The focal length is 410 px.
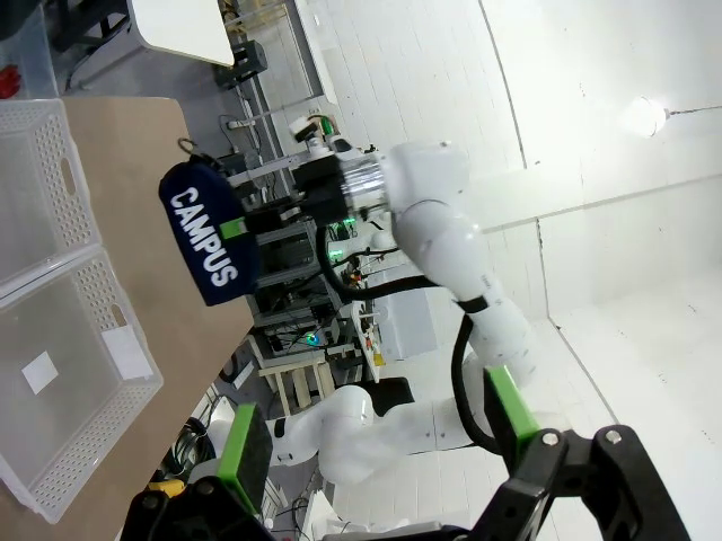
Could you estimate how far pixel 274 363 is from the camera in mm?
2797

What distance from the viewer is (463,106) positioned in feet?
12.51

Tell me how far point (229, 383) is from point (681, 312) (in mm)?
4483

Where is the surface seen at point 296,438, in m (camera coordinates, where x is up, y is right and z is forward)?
(-0.346, -0.141, 0.823)

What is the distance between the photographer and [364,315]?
253.4 cm

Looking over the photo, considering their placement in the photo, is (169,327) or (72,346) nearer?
(72,346)

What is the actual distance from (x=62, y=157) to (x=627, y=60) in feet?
15.65

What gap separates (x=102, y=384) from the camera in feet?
1.59

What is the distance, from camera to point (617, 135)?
3.61 m

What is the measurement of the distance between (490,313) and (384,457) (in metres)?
0.37

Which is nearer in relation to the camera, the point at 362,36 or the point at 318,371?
the point at 318,371

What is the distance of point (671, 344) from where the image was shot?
126.95 inches

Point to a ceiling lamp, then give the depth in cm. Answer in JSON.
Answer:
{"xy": [645, 113], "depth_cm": 250.5}

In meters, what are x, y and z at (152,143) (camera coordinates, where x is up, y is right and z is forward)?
(0.271, -0.425, 0.728)

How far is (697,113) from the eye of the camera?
128.20 inches

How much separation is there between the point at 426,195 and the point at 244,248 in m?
0.26

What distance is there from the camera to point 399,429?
0.72 m

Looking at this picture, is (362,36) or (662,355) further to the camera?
(362,36)
